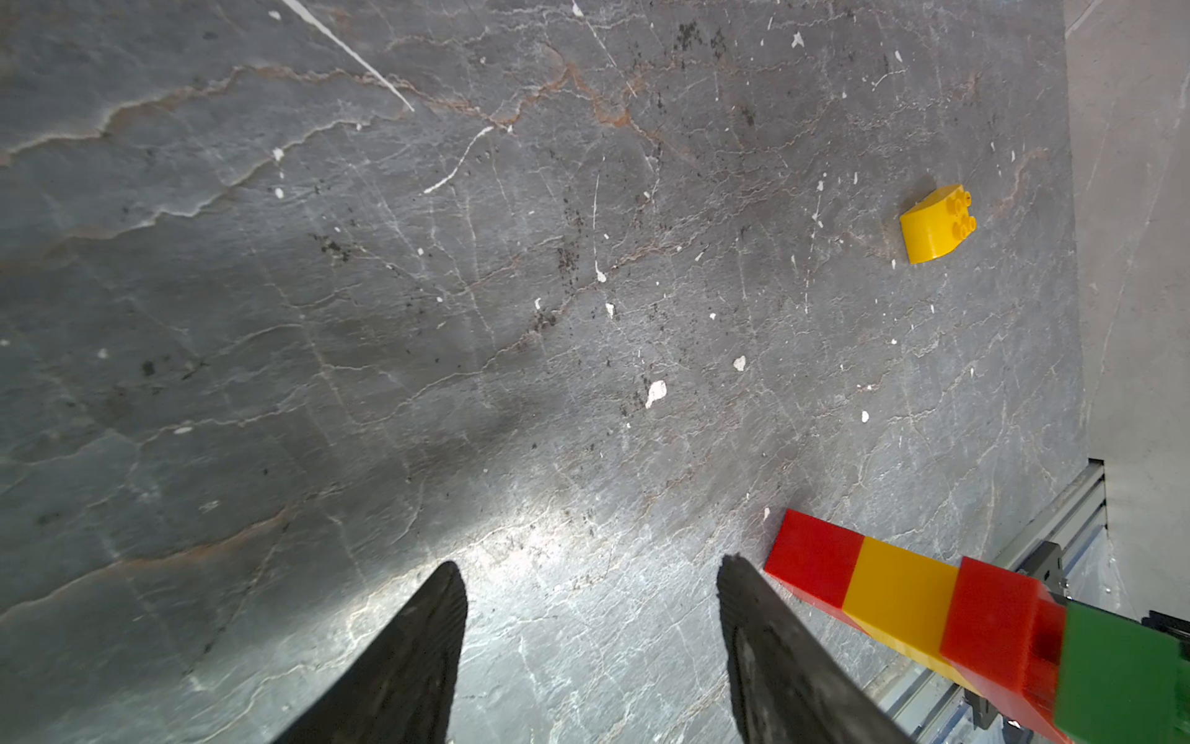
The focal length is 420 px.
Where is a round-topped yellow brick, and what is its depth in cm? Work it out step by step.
Position in the image: (936, 222)
Endpoints: (930, 193), (947, 254)
Apparent size = √((947 - 930)² + (254 - 193)²) = 63 px
Physical size ≈ 3.9 cm
Distance = focal length × physical size / apparent size = 420 × 3.9 / 63 = 26.0 cm
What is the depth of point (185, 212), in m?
0.101
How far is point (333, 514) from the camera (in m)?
0.116
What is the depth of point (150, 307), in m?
0.098
